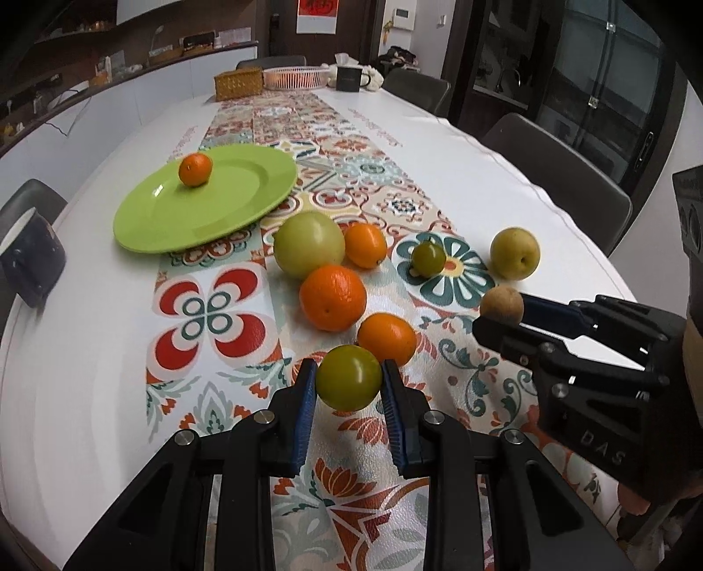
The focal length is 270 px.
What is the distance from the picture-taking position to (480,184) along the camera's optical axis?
1.119 feet

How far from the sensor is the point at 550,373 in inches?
3.28

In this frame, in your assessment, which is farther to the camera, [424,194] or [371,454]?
[424,194]

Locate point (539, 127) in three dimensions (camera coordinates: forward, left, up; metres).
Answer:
(0.381, -0.409, 0.368)

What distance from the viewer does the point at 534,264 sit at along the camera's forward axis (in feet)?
0.637

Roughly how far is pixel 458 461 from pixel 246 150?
378 mm

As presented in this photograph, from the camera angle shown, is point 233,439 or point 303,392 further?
point 303,392

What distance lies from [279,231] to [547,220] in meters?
0.385

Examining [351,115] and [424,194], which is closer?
[424,194]

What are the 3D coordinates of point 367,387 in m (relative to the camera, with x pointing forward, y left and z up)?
(0.104, -0.008, -0.035)

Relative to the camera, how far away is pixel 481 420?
143 millimetres

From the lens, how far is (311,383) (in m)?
0.099

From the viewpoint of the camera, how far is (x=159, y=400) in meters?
0.130

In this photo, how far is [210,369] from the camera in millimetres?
149

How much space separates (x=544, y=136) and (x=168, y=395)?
0.691 meters

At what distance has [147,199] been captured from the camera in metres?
0.239

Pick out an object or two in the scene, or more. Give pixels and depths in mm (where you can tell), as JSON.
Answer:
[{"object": "green tomato", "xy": [348, 377], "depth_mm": 103}, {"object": "table", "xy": [110, 352]}]

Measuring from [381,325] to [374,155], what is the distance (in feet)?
0.990
